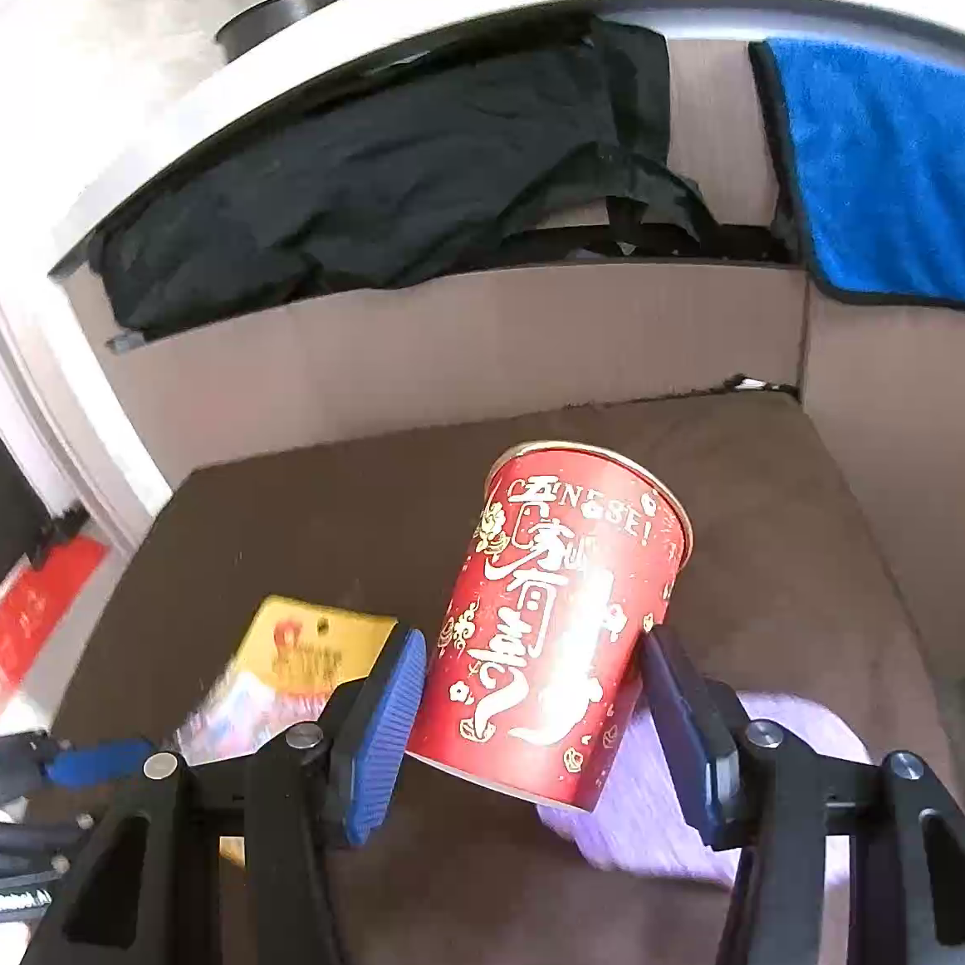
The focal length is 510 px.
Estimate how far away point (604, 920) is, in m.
0.128
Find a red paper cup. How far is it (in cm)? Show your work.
Location: (580, 542)
Opposite edges: (454, 587), (632, 646)
Apparent span = sqrt((632 - 454)**2 + (646 - 587)**2) = 188 px
Physical span ~ 4.3 cm
Distance = focal length * physical span / apparent span = 510 * 4.3 / 188 = 11.7 cm
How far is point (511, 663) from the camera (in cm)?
10.3
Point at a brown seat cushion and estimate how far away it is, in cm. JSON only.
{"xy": [469, 909], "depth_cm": 13.7}
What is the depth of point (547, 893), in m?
0.139
